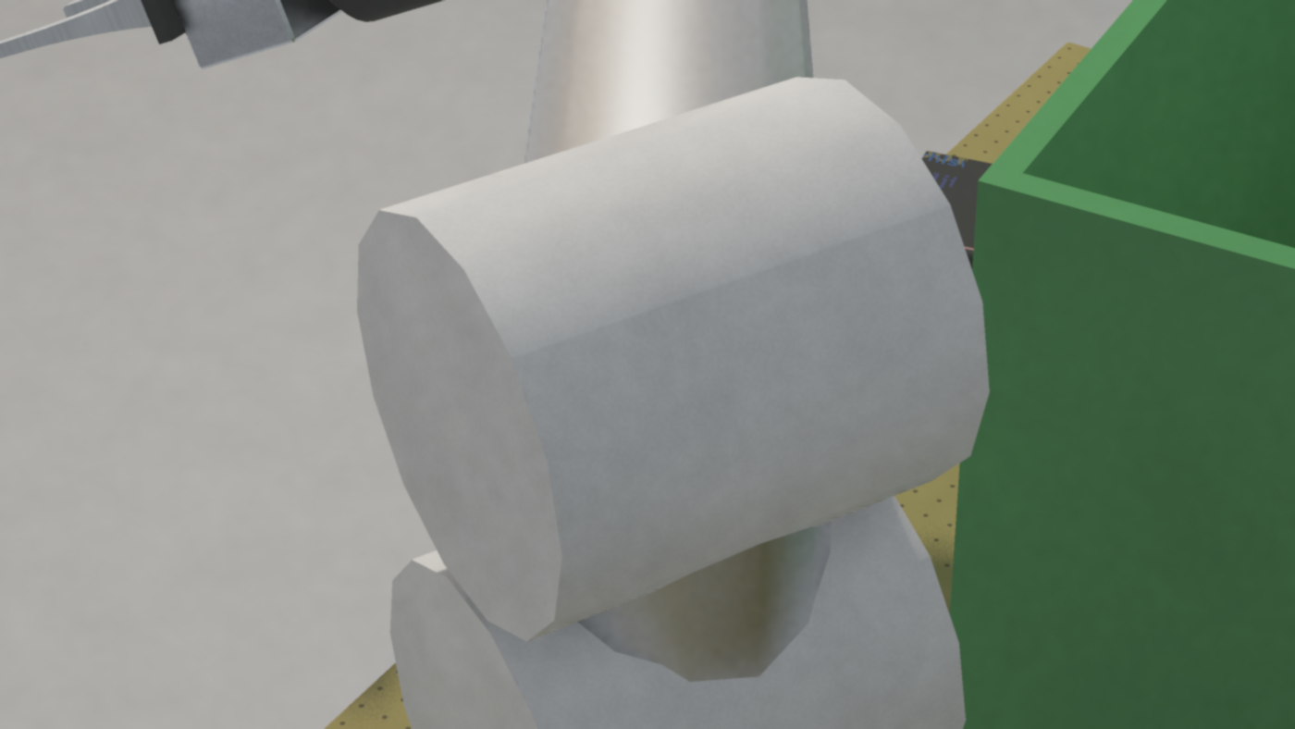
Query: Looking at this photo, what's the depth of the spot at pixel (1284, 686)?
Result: 69.7 centimetres
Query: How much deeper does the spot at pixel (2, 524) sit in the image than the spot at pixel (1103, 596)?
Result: 139.8 centimetres
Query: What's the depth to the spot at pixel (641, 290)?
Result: 48.9 centimetres
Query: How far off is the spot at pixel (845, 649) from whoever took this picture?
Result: 55.6 centimetres
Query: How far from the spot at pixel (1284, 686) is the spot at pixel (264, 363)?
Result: 165.4 centimetres
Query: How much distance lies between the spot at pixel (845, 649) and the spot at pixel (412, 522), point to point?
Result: 156.3 centimetres
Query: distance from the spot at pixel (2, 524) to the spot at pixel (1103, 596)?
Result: 153.4 centimetres
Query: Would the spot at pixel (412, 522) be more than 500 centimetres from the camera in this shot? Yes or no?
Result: no
